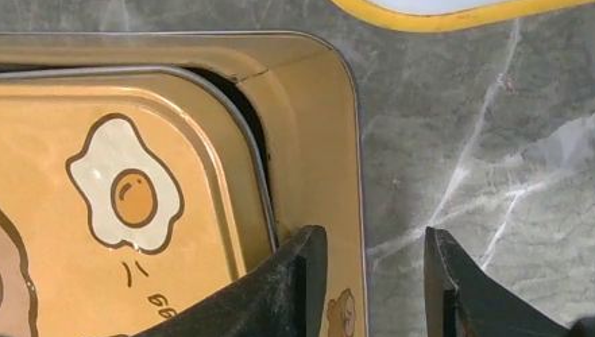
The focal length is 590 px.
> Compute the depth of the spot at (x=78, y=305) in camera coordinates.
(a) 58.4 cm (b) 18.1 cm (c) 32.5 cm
(b)
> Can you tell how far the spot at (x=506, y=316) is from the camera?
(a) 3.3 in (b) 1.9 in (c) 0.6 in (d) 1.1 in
(a)
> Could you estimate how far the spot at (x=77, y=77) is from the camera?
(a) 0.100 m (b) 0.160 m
(b)
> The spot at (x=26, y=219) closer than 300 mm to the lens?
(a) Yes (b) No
(a)
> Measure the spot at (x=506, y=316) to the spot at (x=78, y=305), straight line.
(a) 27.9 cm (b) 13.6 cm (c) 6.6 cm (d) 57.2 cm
(b)
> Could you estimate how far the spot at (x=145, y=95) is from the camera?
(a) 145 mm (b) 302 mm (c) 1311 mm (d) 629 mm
(a)
